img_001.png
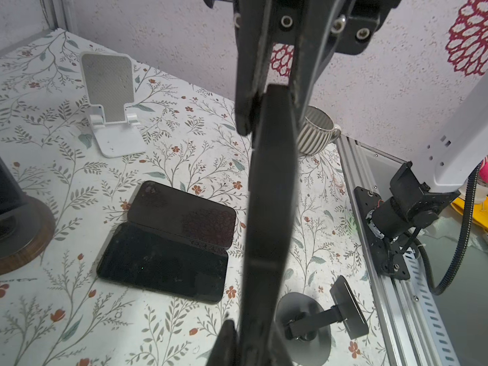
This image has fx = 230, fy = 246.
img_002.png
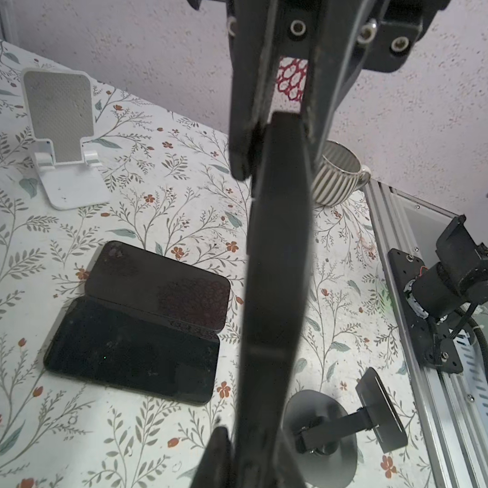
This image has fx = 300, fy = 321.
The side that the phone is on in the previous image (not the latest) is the left.
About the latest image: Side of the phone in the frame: left.
